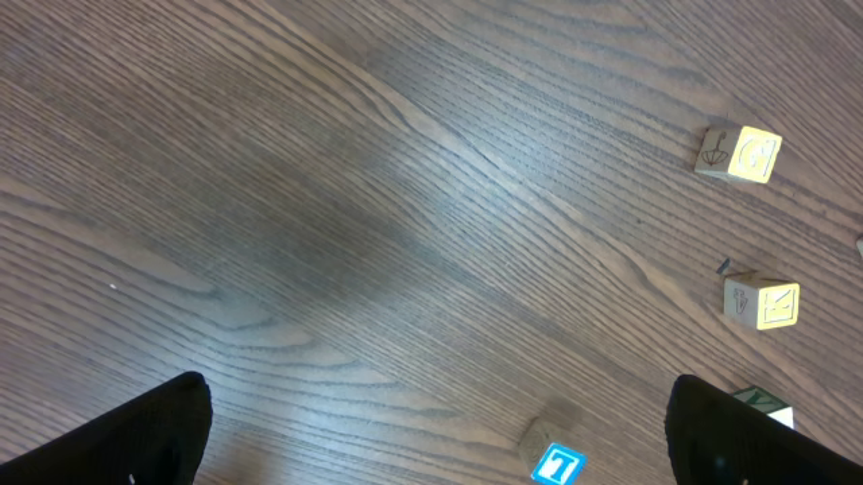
how far sideways is the blue block from the tool tip
Answer in a sentence.
It comes to 87 mm to the right.
The blue block — how far ahead of the fingertips along the approach axis? Tell me briefly.
Still 130 mm.
Do the fingers need to come up or go down in the wrist cam's view to aim at the blue block? Answer in a sentence.
It's down.
